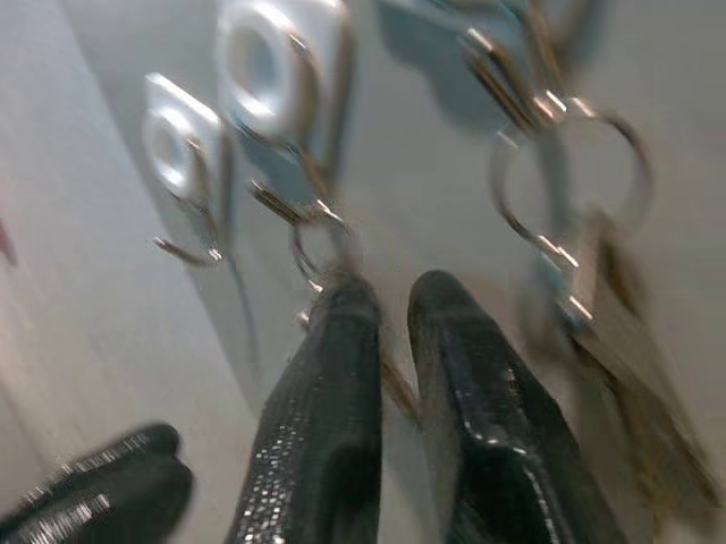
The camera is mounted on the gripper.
Query: For the log: distance between pixel (281, 210) and pixel (501, 52), in cm? Roughly is fine. Number only.
Result: 8
Query: Work out how far pixel (176, 109) is from pixel (674, 296). Measure in cm. Roughly is fine. Number only.
Result: 15
Query: depth of pixel (172, 460)
Measure in cm. Roughly is fine. Number only.
Result: 13
Query: Between pixel (501, 52) and pixel (104, 109), how much farther out is the latter, in cm? Roughly is fine. Number only.
Result: 13
Query: pixel (674, 296) or pixel (281, 210) nearer to camera
Result: pixel (674, 296)
Query: Please compute the straight-line distance between pixel (172, 460) and pixel (104, 109). Measure in cm. Roughly is fine. Number only.
Result: 16
Query: Find out if pixel (176, 109) is farther than 6 centimetres from the camera
Reply YES or NO.
Result: YES
